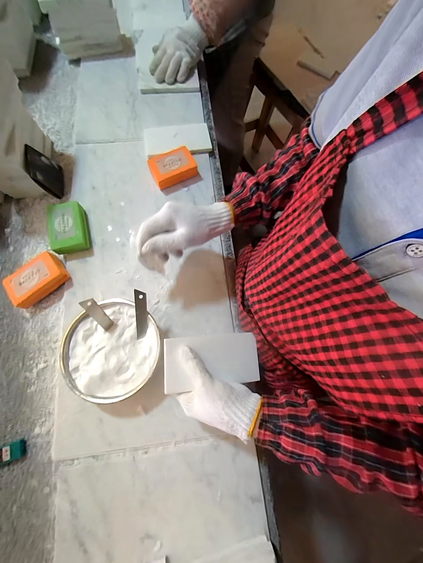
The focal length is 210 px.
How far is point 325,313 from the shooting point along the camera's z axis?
195 millimetres

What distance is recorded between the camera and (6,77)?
35.9 centimetres

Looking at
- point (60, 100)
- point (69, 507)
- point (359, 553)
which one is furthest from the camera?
point (359, 553)

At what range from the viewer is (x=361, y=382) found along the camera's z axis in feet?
0.54

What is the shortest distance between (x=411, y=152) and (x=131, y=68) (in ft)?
2.37

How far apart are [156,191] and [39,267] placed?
26.7 cm

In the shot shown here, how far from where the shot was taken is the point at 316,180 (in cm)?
19.0

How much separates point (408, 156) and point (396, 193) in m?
0.02

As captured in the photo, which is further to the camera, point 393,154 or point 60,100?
point 60,100

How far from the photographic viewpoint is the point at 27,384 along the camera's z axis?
360 millimetres

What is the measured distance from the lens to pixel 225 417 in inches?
10.67

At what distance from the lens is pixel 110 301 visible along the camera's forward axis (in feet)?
1.14

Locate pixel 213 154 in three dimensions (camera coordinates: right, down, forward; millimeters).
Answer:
(3, -304, 496)

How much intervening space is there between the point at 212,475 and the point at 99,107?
2.661 ft

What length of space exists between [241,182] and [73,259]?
1.136ft

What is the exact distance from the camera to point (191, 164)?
453 millimetres

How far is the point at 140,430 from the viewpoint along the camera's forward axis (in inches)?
13.74

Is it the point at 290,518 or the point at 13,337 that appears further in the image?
the point at 290,518

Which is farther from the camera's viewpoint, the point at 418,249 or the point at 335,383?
the point at 335,383

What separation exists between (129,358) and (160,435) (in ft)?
0.45

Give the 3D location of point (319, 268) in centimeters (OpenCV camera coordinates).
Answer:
(8.2, -1.1, 16.7)

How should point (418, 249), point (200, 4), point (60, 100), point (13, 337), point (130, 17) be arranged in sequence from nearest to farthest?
point (418, 249), point (13, 337), point (200, 4), point (60, 100), point (130, 17)

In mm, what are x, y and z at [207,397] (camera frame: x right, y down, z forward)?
(-6, 149, 283)
